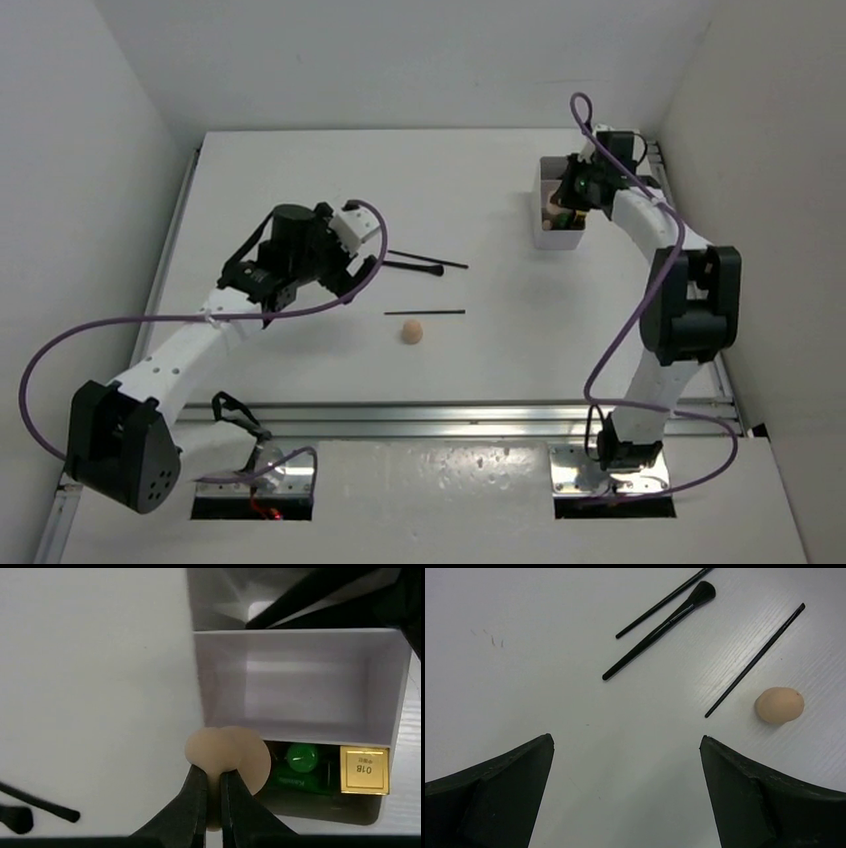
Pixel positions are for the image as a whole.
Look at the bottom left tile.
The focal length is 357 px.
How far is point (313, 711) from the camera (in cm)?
26.0
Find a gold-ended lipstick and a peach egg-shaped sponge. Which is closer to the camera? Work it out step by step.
Gold-ended lipstick: at (364, 769), depth ≈ 16.8 cm
Peach egg-shaped sponge: at (229, 754), depth ≈ 13.4 cm
Comparison: 13.4 < 16.8
Closer to the camera: peach egg-shaped sponge
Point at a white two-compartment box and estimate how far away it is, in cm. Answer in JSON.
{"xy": [208, 679], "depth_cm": 18.9}
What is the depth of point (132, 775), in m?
0.305
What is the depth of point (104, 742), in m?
0.311
